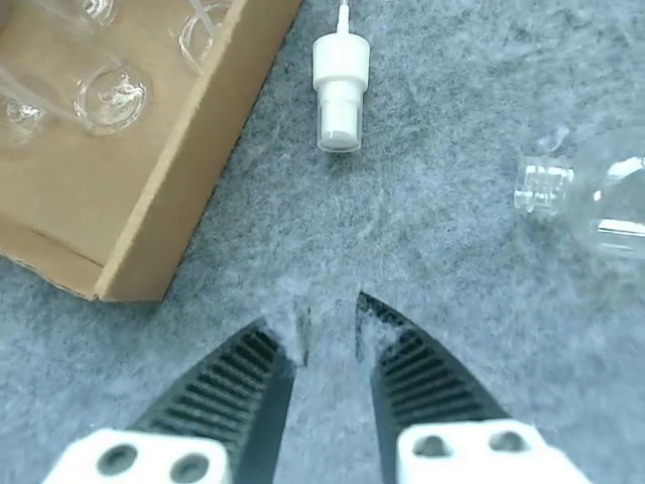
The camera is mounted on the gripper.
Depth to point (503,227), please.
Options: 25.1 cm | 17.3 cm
17.3 cm
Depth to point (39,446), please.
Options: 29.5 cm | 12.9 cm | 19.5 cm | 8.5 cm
19.5 cm
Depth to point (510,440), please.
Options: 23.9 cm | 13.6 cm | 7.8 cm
7.8 cm
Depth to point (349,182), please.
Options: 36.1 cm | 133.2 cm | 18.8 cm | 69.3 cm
18.8 cm
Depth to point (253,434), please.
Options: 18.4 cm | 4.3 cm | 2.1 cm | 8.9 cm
8.9 cm
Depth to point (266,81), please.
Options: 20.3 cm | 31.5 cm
20.3 cm
